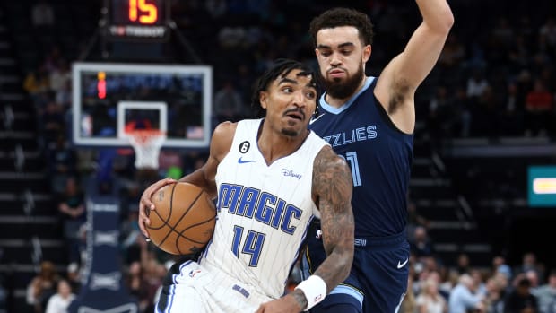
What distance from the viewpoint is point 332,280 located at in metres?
5.25

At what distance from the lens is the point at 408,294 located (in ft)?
49.1

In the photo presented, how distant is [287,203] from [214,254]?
46cm

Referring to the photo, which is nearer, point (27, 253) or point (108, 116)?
point (108, 116)

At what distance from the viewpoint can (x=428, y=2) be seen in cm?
572

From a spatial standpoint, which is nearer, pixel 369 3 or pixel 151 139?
pixel 151 139

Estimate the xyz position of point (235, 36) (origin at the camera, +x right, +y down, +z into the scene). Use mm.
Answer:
(-841, -2372, 22375)

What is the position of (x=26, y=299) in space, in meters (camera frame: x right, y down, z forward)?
(-3.84, 2.19, 17.30)

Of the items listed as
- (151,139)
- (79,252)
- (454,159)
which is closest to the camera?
(151,139)

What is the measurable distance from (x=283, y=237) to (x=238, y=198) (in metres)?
0.30

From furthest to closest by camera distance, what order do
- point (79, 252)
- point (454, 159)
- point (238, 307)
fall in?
point (454, 159) > point (79, 252) > point (238, 307)

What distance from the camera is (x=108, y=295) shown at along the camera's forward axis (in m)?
14.2

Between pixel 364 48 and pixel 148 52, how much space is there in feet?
29.5

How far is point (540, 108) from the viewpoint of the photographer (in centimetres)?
2056

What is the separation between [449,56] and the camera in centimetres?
2228

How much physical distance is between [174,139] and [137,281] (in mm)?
2151

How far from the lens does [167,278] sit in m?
5.76

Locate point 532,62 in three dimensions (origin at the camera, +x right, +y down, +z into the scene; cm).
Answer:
(487, -180, 2172)

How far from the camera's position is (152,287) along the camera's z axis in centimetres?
1514

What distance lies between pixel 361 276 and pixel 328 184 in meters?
0.78

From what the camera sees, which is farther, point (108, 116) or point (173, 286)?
point (108, 116)

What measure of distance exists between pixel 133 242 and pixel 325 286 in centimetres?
1178

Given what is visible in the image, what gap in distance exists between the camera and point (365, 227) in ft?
19.8
